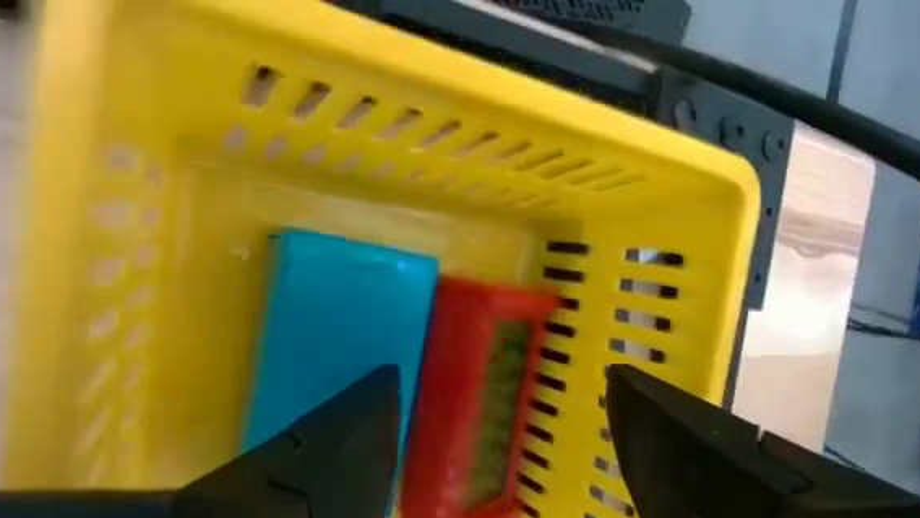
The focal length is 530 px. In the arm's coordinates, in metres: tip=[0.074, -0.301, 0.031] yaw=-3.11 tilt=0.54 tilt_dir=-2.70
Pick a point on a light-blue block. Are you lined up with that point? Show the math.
Light-blue block: at (349, 301)
Where the gripper would land: (477, 371)
Gap right in the picture ≈ -0.026 m
Gap up in the picture ≈ 0.017 m
Picture right, in the arm's axes = (cos(yaw), sin(yaw)) = (cos(-3.11), sin(-3.11)) = (-1.000, -0.032)
Picture up, in the arm's axes = (-sin(yaw), cos(yaw)) = (0.032, -1.000)
Move = gap right × picture right + gap up × picture up = -0.026 × (-1.000, -0.032) + 0.017 × (0.032, -1.000) = (0.027, -0.016) m
Target = tip + move = (0.074, -0.301) + (0.027, -0.016) = (0.101, -0.317) m
Distance to move = √(0.027² + (-0.016)²) = 0.031 m
Lined up (within 0.02 m)? 0.031 ≥ 0.02, so no
